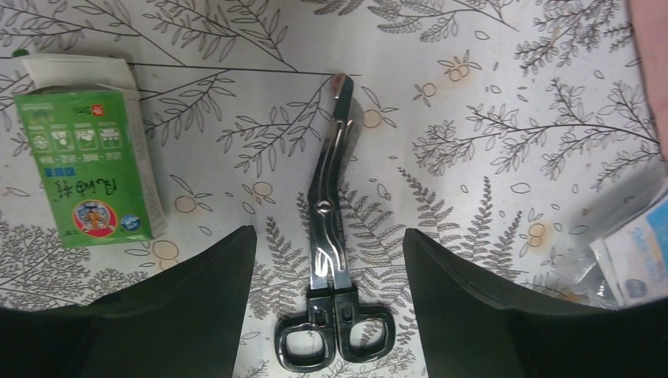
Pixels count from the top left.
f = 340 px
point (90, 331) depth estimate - 2 inches
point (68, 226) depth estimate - 5 inches
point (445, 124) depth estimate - 6 inches
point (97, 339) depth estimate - 2 inches
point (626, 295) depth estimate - 7 inches
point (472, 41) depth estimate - 6 inches
